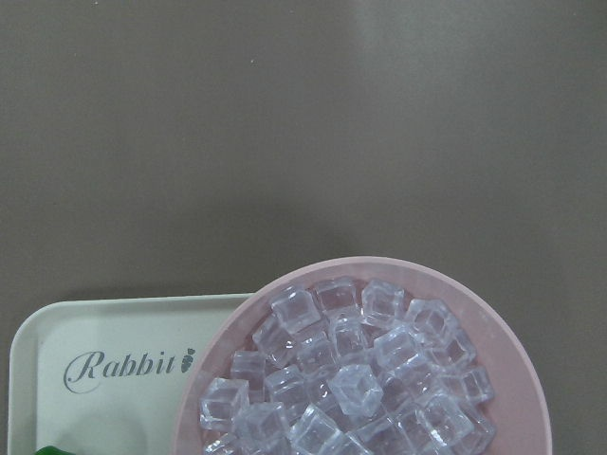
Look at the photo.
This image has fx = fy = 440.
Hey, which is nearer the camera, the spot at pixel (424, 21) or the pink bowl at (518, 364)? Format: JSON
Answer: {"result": "pink bowl at (518, 364)"}
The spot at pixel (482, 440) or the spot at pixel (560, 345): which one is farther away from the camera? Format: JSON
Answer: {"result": "spot at pixel (560, 345)"}
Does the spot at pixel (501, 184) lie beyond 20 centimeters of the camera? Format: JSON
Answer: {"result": true}
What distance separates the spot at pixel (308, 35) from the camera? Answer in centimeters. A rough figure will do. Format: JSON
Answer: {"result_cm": 35}
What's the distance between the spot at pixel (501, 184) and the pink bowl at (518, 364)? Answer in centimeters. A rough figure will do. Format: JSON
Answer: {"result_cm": 16}
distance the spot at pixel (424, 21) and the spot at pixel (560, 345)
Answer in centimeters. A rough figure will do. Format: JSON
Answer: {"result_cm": 28}
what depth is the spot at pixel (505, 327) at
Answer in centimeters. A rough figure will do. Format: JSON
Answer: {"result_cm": 24}
